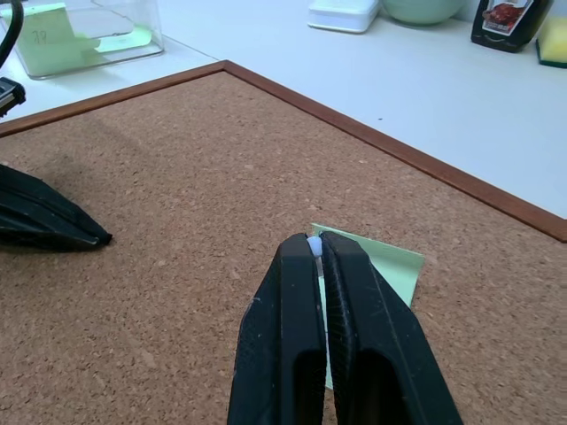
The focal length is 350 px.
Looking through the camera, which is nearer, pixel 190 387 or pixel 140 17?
pixel 190 387

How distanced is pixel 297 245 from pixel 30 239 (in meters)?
0.144

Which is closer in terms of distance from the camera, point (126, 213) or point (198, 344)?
point (198, 344)

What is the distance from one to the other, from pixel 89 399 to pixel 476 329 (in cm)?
15.0

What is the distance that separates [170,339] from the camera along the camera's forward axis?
0.451ft

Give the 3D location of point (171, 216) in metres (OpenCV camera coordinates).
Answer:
(-0.058, 0.002, 0.189)

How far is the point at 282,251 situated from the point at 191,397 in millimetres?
75

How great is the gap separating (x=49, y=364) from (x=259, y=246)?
0.097 metres

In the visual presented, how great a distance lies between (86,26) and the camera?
0.348 m

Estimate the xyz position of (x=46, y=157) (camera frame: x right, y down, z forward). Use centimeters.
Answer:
(-15.3, -3.7, 22.8)

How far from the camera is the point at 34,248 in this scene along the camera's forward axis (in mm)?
170

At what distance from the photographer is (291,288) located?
6.9 cm

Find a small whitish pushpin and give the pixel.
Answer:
(312,244)

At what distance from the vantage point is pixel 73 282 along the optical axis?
0.157 metres

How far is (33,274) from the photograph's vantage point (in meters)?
0.159

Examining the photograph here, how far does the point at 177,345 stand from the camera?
13.6 cm

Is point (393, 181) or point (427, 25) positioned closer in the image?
point (393, 181)

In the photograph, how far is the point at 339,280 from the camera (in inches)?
2.87
